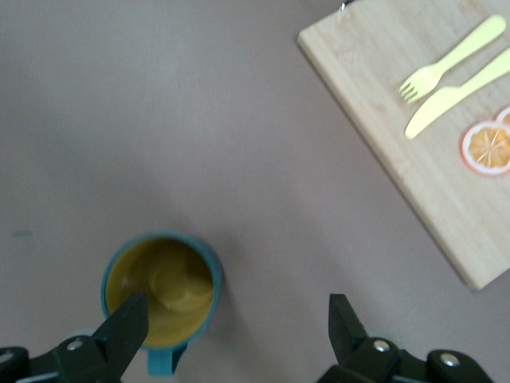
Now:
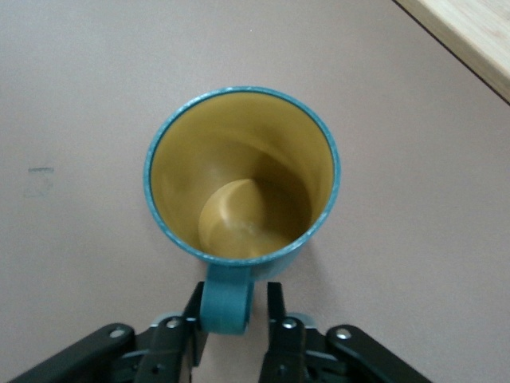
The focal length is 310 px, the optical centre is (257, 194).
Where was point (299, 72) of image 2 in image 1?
[222, 138]
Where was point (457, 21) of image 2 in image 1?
[351, 93]
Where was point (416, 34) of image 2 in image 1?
[322, 98]
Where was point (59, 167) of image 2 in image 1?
[36, 231]
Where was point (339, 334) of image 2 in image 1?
on the gripper
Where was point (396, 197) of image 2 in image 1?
[288, 248]
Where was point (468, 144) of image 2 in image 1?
[346, 203]
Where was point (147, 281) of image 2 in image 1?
hidden
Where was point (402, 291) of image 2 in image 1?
[284, 315]
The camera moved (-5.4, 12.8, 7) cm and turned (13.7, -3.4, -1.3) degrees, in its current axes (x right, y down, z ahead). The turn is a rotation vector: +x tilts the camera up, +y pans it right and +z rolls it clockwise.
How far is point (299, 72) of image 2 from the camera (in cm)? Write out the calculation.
In image 1: (222, 138)
Lens distortion: small
With the camera's turn undone = (222, 138) rotated by (-13.7, 3.4, 1.3) degrees = (241, 212)
Parallax in y = 212 - 72 = 140 px
Pixels from centre = 212 - 194 = 18 px
Depth = (focal length * move down - pixels from centre * move ahead) / parallax = (310 * 12.8 - 18 * 7) / 140 = (3968 - 126) / 140 = 3842 / 140 = 27.4 cm
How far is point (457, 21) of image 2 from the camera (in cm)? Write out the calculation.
In image 1: (351, 93)
Lens distortion: small
With the camera's turn undone = (351, 93) rotated by (-13.7, 3.4, 1.3) degrees = (368, 172)
Parallax in y = 172 - 21 = 151 px
Pixels from centre = 172 - 194 = -22 px
Depth = (focal length * move down - pixels from centre * move ahead) / parallax = (310 * 12.8 - (-22) * 7) / 151 = (3968 - (-154)) / 151 = 4122 / 151 = 27.3 cm
